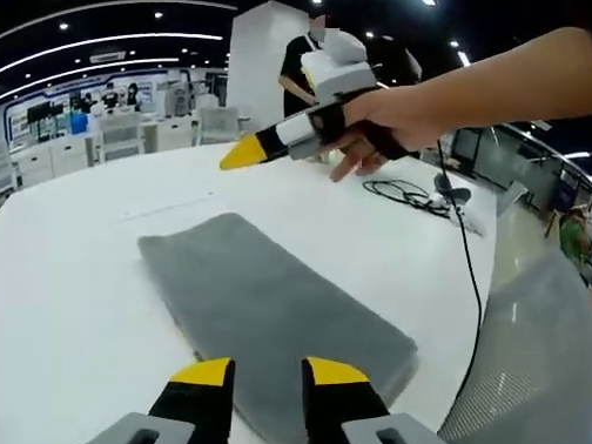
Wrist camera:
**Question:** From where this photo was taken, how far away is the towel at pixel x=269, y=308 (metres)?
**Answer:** It's roughly 0.269 metres from the lens.

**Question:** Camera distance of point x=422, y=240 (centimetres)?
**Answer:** 50.2 centimetres from the camera.

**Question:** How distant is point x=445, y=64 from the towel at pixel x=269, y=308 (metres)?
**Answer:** About 5.404 metres apart.

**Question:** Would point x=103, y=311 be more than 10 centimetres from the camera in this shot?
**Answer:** yep

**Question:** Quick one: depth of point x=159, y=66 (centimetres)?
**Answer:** It's 449.6 centimetres away.

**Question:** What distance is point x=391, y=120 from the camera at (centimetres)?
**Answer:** Estimated at 22.2 centimetres.

